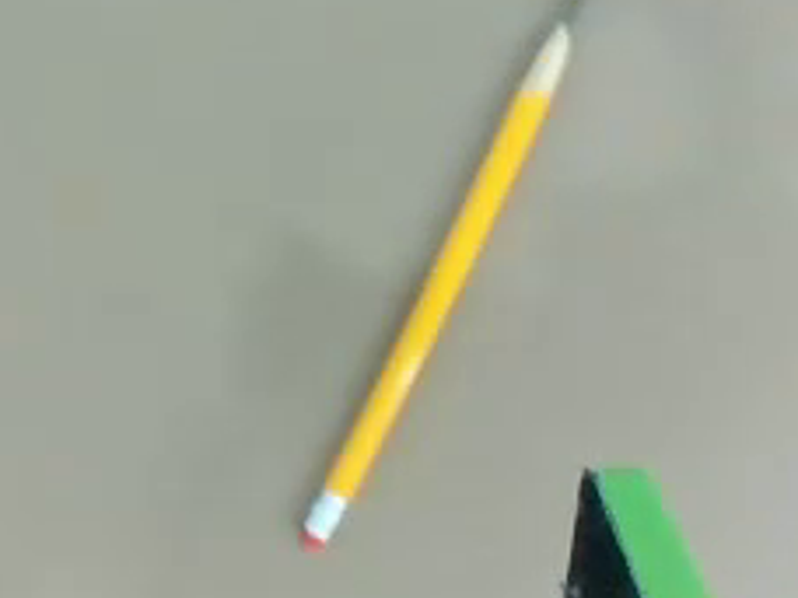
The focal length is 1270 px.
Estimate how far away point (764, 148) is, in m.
0.298
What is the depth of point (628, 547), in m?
0.119
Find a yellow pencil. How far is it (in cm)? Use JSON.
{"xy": [519, 127], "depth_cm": 30.1}
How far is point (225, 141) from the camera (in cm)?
31.8
